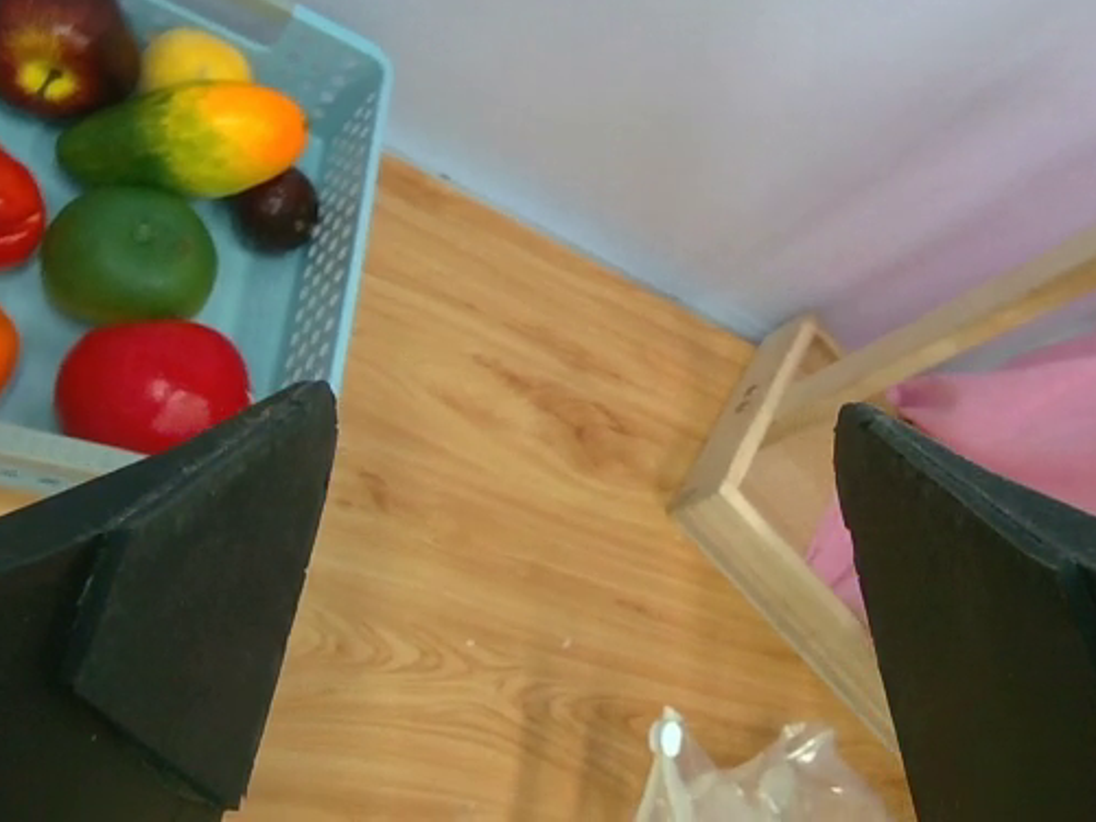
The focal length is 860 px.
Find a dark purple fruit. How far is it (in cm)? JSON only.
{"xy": [276, 210], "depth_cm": 46.9}
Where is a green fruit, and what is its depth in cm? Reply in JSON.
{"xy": [125, 252], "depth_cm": 39.2}
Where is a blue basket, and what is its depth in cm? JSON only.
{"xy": [287, 307], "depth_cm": 47.7}
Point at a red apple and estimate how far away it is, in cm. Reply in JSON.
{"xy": [53, 47], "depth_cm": 41.2}
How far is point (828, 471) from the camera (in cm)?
72.7
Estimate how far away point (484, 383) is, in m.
0.558
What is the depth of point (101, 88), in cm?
43.5
